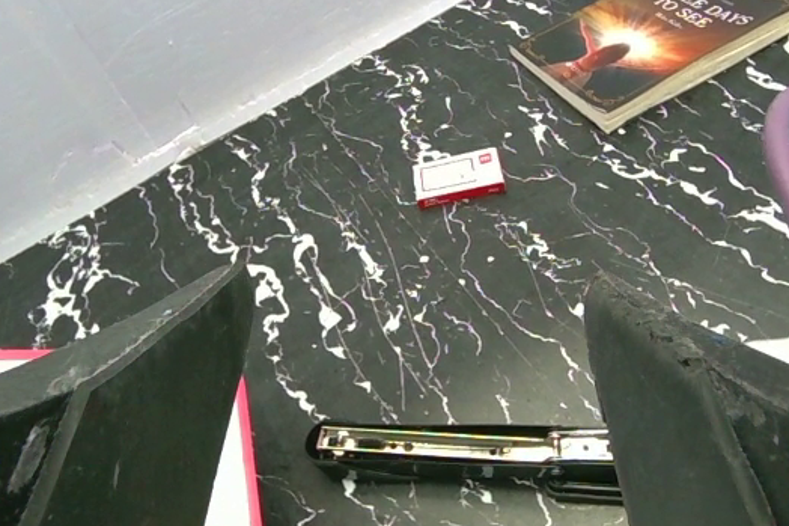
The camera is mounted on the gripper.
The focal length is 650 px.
Do you need to move left to be aligned with the red-and-white box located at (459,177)? no
In the direction the gripper is pointing, how far off is the red-and-white box? (Unit: mm) Just the number. 260
